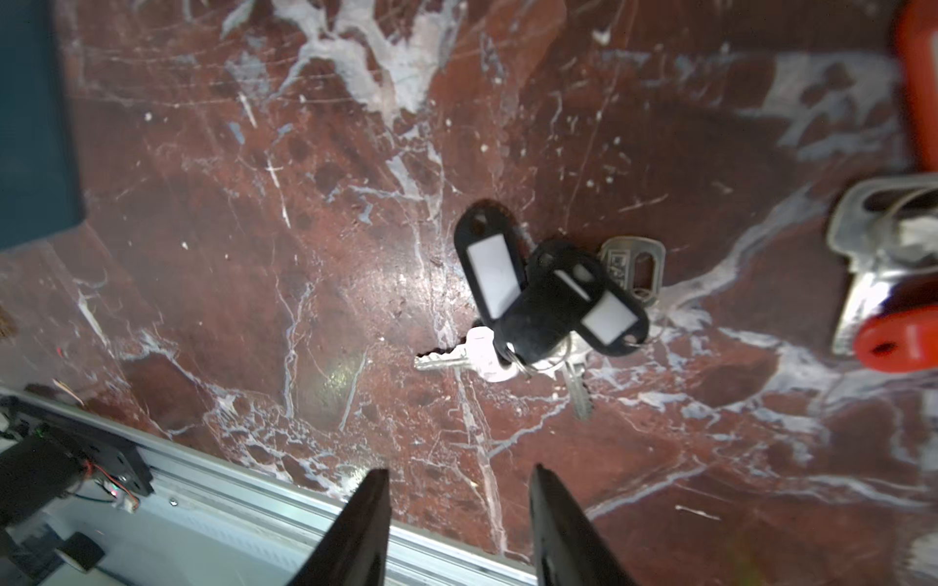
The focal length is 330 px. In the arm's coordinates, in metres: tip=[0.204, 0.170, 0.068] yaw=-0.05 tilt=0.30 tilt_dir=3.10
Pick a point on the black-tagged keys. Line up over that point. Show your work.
Black-tagged keys: at (548, 299)
Going straight down, the gripper lands at: (500, 356)
Error right in the picture ~ 0.017 m
Error up in the picture ~ 0.032 m
Picture right, in the arm's axes = (cos(yaw), sin(yaw)) = (cos(-0.05), sin(-0.05)) = (0.999, -0.050)
Picture up, in the arm's axes = (-sin(yaw), cos(yaw)) = (0.050, 0.999)
Move = error right * picture right + error up * picture up = 0.017 * (0.999, -0.050) + 0.032 * (0.050, 0.999) = (0.019, 0.031) m
Goal = tip + move = (0.204, 0.170) + (0.019, 0.031) = (0.223, 0.201) m
Distance to move = sqrt(0.019**2 + 0.031**2) = 0.036 m
Lined up before the move (within 0.02 m)? 0.036 >= 0.02, so no
